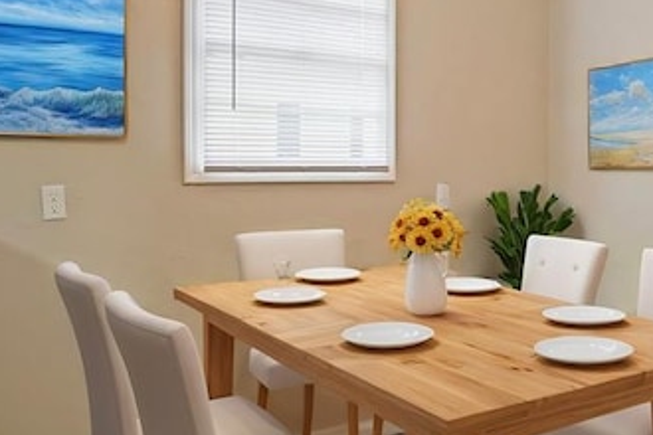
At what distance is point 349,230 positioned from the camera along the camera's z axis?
324 cm

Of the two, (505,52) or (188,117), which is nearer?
(188,117)

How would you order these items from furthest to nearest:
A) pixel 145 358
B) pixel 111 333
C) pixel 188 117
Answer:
1. pixel 188 117
2. pixel 111 333
3. pixel 145 358

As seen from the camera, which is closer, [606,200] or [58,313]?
[58,313]

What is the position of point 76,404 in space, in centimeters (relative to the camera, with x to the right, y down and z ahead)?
(-92, 70, 276)

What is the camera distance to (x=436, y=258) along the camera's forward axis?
192cm

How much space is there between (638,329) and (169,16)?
2.16 meters

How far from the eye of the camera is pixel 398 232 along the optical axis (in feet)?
6.29

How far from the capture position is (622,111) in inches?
129

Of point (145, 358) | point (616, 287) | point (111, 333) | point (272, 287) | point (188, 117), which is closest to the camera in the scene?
point (145, 358)

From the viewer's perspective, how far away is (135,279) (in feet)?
9.25

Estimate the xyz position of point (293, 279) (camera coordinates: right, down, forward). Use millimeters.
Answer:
(-112, 234, 2620)

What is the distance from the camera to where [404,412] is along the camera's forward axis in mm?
1232

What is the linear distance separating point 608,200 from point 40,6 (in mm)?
2743

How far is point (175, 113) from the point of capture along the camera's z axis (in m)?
2.86

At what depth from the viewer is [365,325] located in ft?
5.78

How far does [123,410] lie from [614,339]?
47.8 inches

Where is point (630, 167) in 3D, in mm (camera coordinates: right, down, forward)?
(1564, -256, 3257)

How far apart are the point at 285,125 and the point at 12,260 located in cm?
119

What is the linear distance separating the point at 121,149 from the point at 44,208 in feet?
1.14

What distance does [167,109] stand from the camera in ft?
9.34

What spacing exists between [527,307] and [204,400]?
3.74 feet

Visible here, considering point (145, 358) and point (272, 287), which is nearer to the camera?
point (145, 358)
